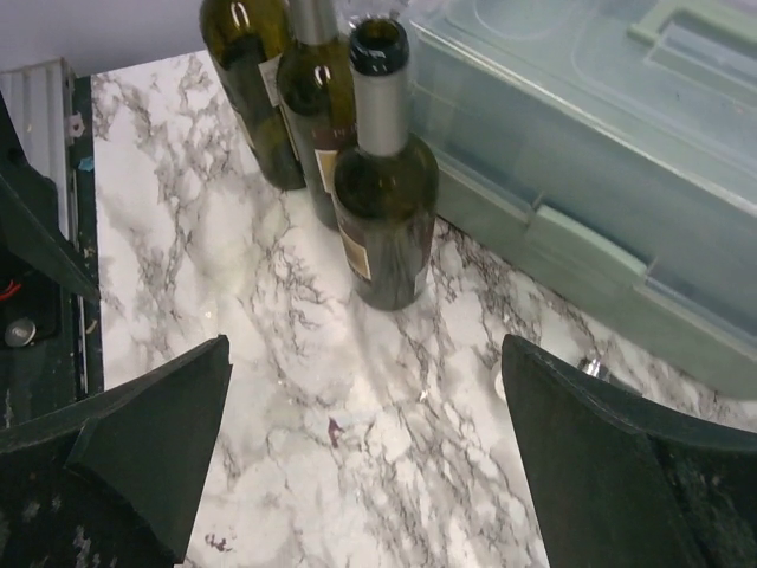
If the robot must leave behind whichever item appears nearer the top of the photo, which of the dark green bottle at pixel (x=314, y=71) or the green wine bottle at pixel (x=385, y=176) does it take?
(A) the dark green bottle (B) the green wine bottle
(B) the green wine bottle
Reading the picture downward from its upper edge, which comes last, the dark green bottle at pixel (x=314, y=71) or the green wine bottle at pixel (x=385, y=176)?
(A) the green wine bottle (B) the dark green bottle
(A) the green wine bottle
